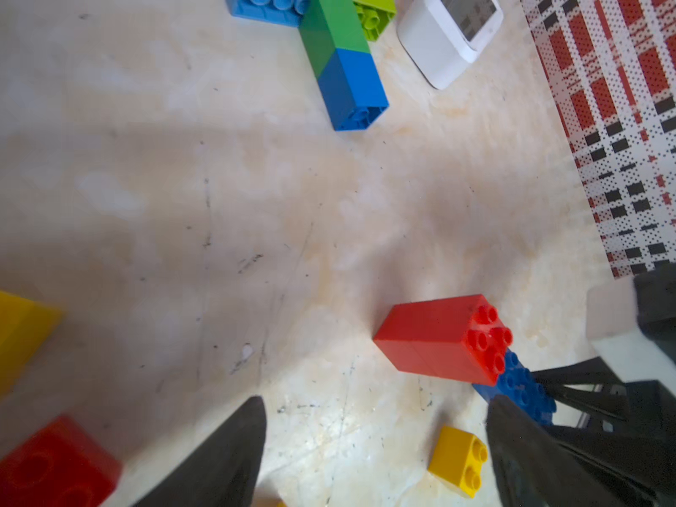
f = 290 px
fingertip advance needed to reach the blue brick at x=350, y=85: 15.3 centimetres
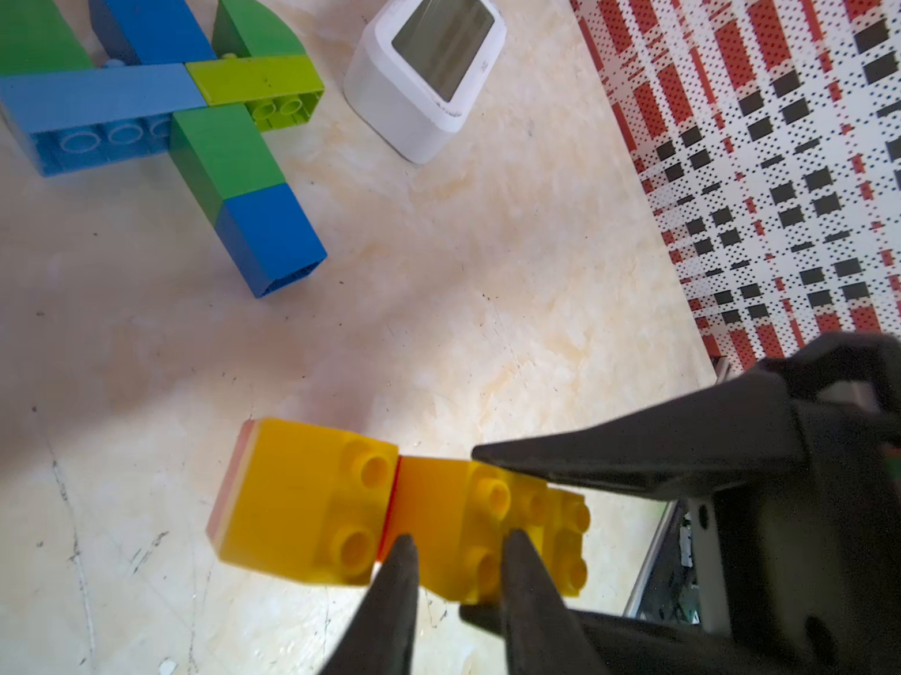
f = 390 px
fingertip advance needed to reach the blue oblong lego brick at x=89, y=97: 11.0 centimetres
